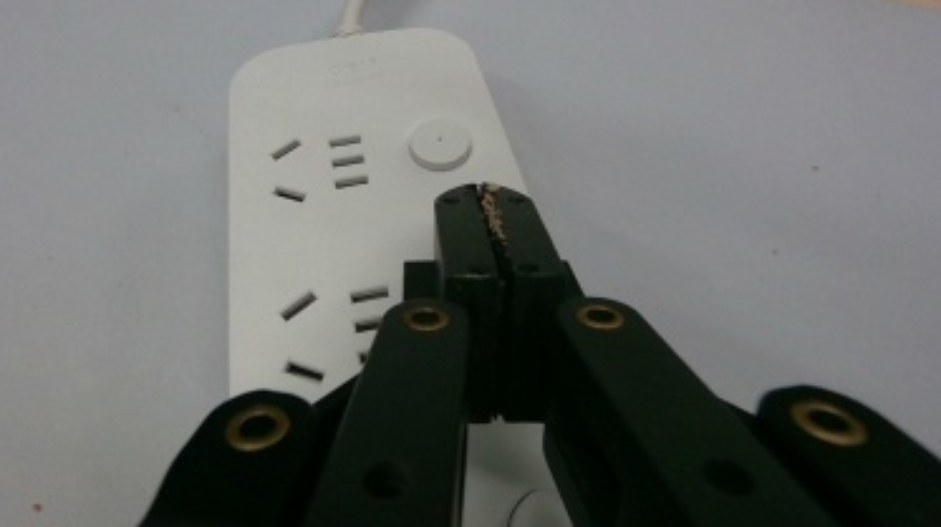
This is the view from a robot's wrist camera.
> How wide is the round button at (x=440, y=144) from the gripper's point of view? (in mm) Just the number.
14
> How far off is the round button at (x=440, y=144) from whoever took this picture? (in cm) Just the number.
13.1
